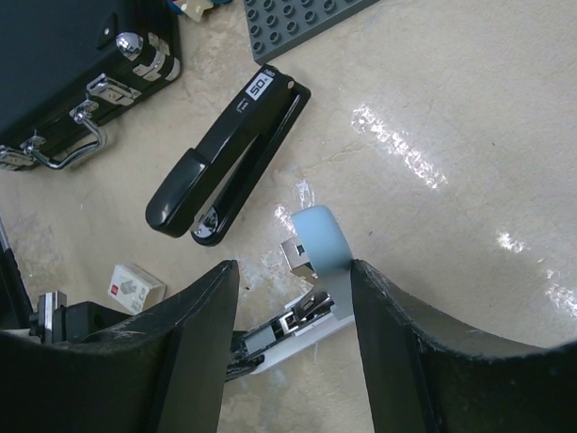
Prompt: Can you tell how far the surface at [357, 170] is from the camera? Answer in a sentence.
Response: The distance from the camera to the surface at [357, 170] is 25.5 centimeters.

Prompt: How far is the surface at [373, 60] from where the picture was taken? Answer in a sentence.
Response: In this image, the depth of the surface at [373, 60] is roughly 25.9 centimeters.

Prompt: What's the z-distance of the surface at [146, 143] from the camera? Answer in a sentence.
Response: Along the camera's viewing axis, the surface at [146, 143] is 37.3 centimeters out.

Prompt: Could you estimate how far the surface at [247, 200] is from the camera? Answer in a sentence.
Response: In this image, the depth of the surface at [247, 200] is roughly 30.0 centimeters.

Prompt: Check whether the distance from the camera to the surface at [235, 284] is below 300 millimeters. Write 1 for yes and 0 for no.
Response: 1

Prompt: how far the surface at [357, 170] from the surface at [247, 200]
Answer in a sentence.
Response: A string stretched from the surface at [357, 170] to the surface at [247, 200] would measure 9.4 centimeters.

